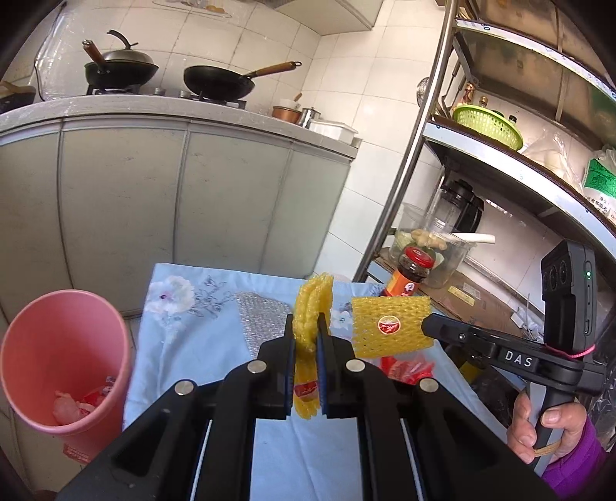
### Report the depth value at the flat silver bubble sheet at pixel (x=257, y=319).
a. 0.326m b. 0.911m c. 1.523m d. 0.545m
a.

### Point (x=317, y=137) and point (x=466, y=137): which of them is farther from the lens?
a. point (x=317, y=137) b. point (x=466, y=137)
a.

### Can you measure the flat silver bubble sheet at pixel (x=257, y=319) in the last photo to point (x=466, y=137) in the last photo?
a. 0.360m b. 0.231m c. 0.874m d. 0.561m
d.

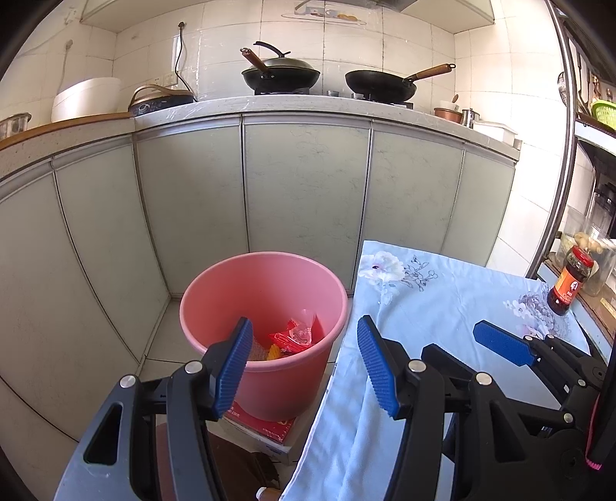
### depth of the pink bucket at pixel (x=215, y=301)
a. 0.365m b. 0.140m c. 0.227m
a.

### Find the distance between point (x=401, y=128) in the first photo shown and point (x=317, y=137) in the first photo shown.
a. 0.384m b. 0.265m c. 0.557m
a.

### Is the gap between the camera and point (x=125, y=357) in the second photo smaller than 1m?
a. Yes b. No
a.

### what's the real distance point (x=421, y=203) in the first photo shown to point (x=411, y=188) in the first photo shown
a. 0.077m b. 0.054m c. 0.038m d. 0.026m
a.

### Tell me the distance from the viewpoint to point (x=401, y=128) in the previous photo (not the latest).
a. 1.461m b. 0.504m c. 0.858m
c.

